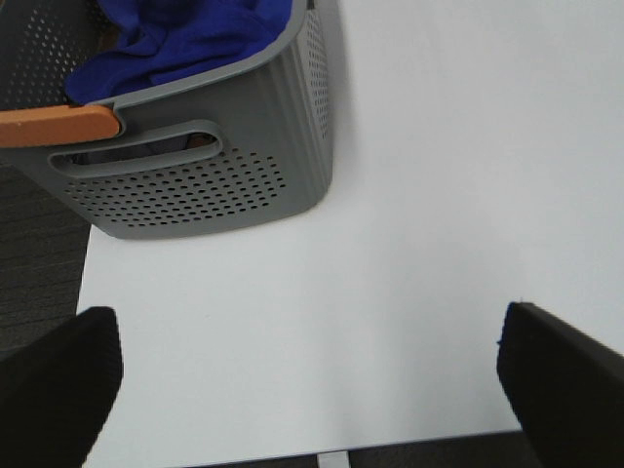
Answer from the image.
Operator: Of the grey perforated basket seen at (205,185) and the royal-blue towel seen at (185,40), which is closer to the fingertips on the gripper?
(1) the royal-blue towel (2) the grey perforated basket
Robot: 2
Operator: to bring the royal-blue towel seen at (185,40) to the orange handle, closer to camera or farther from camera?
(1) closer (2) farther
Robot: 1
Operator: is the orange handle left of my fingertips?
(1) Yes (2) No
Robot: 1
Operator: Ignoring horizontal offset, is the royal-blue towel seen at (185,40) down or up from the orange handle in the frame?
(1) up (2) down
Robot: 1
